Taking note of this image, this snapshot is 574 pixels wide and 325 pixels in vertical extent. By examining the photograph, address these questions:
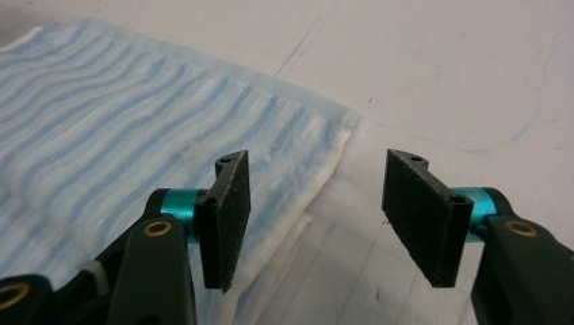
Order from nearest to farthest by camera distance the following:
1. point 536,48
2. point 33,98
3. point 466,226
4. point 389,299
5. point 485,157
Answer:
1. point 466,226
2. point 389,299
3. point 485,157
4. point 536,48
5. point 33,98

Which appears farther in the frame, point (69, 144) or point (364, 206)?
point (69, 144)

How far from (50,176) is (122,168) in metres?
0.046

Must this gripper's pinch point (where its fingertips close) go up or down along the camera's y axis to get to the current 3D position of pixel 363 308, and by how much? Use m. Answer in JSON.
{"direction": "down", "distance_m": 0.052}

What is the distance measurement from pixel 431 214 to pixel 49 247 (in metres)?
0.177

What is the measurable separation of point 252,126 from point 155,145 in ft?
0.189

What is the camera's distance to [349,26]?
19.2 centimetres

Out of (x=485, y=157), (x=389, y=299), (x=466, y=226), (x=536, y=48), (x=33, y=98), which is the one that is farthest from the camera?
(x=33, y=98)

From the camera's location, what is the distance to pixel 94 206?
0.156 metres

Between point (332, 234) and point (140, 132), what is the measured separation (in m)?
0.127

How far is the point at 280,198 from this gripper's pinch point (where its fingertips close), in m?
0.035

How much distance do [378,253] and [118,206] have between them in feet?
0.432

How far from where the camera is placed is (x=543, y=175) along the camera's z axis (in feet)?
0.426

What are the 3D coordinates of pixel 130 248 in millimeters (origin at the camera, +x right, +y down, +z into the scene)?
(-32, 18, 60)

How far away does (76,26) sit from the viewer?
0.790 ft

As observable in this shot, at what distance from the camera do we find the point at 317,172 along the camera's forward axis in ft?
0.483

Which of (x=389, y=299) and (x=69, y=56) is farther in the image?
(x=69, y=56)

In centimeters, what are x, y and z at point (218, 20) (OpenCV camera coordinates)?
(-5.0, -10.4, 21.6)

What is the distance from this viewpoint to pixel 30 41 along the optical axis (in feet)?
0.791

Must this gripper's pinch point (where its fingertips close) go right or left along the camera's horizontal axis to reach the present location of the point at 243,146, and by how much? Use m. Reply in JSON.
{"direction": "left", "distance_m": 0.033}

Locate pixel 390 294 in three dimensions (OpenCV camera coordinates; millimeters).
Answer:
(42, 53, 118)

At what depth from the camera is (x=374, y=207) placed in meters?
0.135

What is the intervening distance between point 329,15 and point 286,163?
0.115 metres

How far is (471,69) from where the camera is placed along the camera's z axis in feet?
0.531

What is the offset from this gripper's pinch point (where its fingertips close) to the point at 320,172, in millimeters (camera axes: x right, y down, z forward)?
(8, -1, 35)

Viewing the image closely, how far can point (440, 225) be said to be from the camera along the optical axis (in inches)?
2.73
